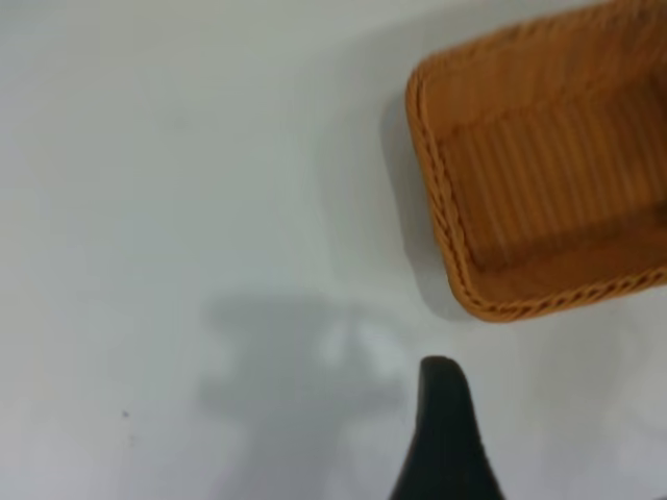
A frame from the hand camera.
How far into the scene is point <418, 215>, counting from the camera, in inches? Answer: about 21.5 in
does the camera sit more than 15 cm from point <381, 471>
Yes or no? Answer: no
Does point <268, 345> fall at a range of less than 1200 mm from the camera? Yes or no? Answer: yes
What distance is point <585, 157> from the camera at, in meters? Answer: about 0.545 m
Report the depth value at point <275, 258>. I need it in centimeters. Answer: about 53.7 cm
